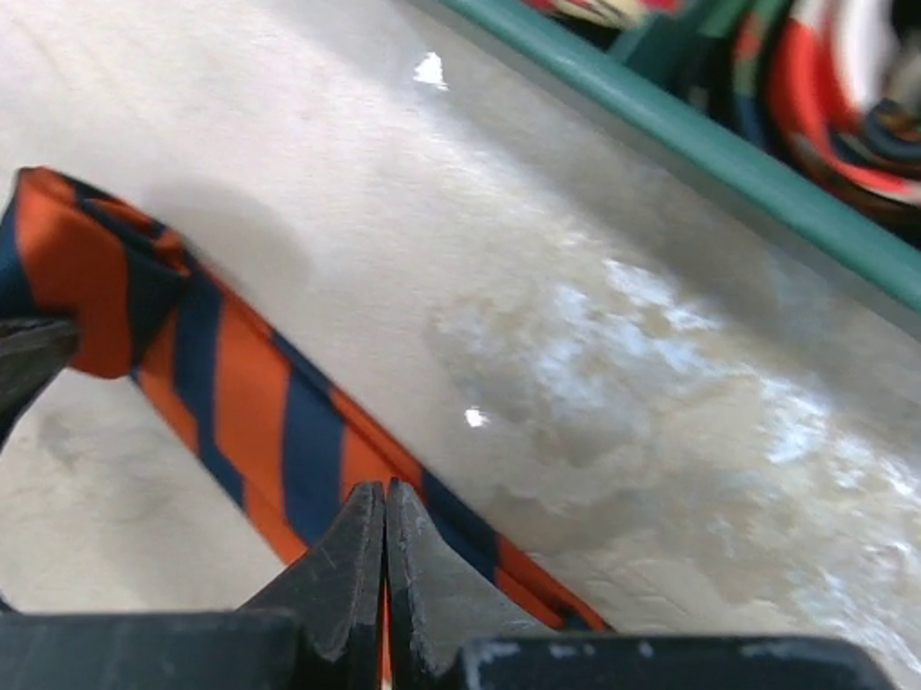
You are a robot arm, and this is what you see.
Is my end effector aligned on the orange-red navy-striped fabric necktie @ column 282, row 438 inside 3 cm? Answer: No.
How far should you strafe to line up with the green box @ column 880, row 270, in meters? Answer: 0.056 m to the right.
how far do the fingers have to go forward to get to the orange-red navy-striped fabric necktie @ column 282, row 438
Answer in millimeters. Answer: 43 mm.
